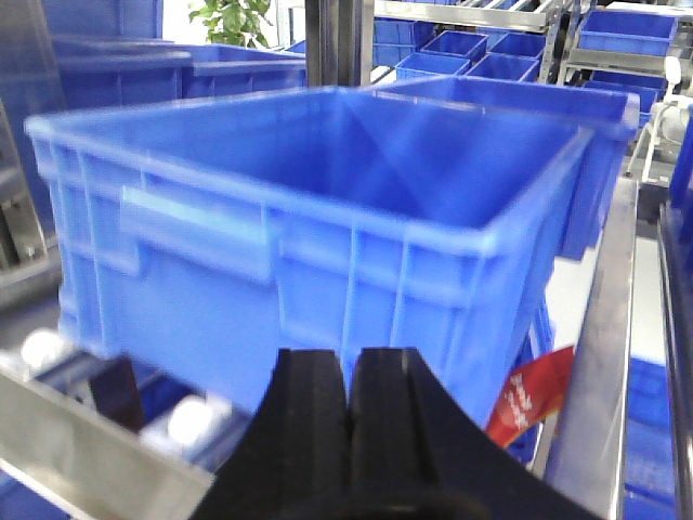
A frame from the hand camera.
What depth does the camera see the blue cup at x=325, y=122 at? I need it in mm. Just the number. no blue cup visible
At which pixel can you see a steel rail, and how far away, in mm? x=601, y=359, 417 millimeters
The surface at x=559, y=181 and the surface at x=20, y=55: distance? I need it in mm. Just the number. 426
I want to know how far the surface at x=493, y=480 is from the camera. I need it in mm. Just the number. 72
